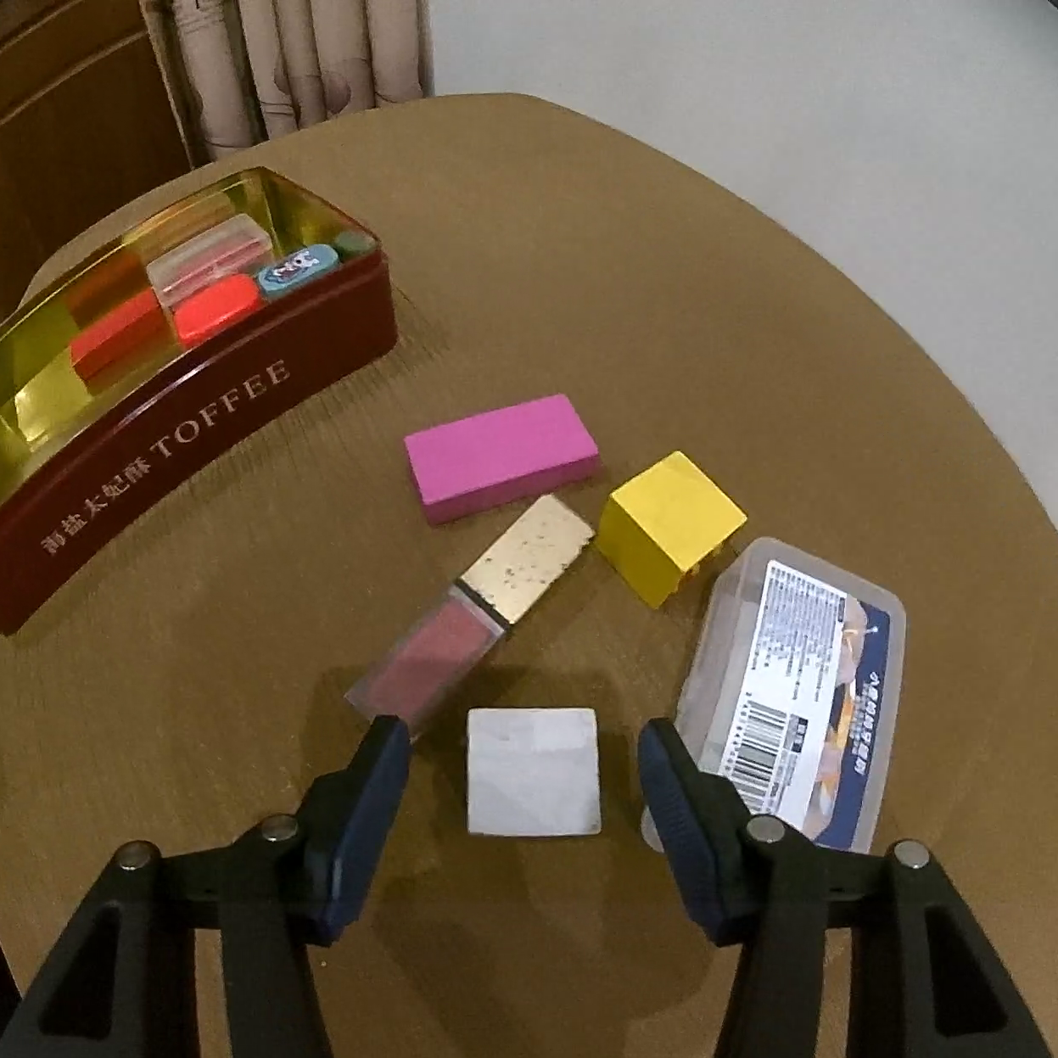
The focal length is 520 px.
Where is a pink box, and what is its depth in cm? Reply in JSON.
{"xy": [510, 453], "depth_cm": 17.0}
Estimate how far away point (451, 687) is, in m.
0.147
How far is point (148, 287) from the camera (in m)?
0.222
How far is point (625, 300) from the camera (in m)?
0.220
